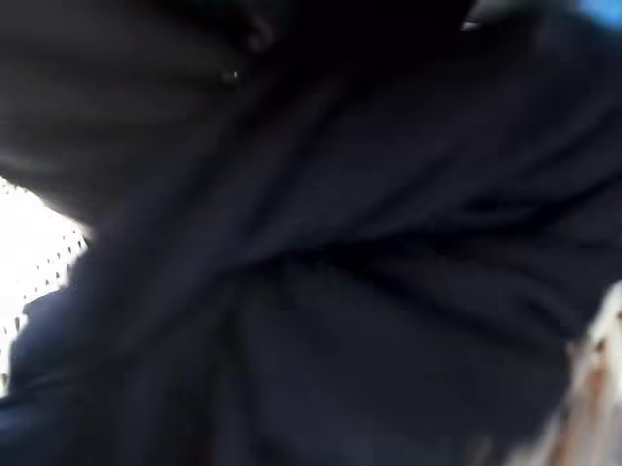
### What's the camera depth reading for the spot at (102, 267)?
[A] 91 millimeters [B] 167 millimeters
[A] 91 millimeters

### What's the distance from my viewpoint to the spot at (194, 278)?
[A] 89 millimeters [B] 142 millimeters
[A] 89 millimeters

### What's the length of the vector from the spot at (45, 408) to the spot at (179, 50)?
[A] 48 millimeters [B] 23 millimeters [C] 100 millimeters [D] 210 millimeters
[C] 100 millimeters

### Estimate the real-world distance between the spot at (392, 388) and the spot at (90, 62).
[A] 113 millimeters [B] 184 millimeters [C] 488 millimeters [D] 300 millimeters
[A] 113 millimeters

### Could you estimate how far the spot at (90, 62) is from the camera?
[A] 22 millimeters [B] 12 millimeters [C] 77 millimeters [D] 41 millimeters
[C] 77 millimeters

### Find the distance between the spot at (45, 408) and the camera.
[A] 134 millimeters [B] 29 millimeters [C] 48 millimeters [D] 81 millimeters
[D] 81 millimeters

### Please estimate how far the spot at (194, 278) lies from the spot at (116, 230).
27 millimeters

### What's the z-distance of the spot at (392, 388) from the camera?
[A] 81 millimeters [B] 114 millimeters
[A] 81 millimeters

